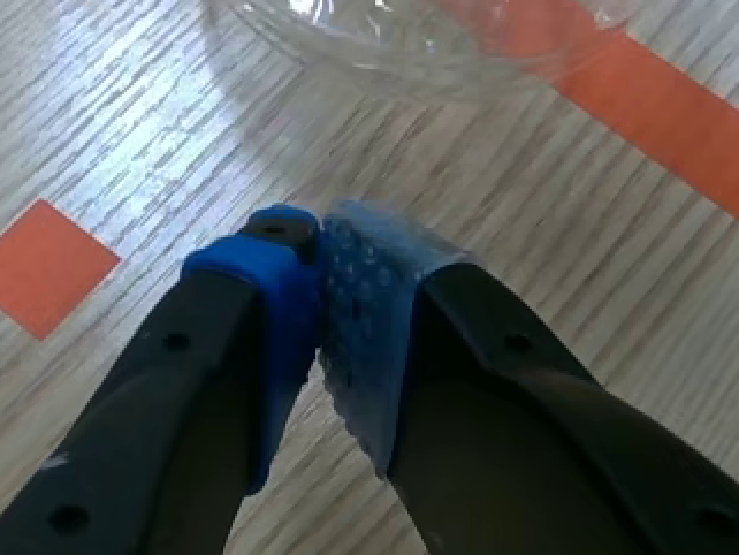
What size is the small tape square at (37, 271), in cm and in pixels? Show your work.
True size ~ 1.9 cm
Endpoints: (1, 310), (79, 228)
Size in pixels = sqrt((79 - 1)**2 + (310 - 228)**2) = 113 px
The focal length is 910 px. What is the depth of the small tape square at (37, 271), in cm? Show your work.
Distance = focal length * true size / size in pixels = 910 * 1.9 / 113 = 15.3 cm
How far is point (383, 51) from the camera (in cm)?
17.5
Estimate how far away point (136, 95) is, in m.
0.173
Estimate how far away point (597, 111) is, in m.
0.169
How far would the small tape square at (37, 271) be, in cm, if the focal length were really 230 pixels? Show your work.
Distance = focal length * true size / size in pixels = 230 * 1.9 / 113 = 3.9 cm
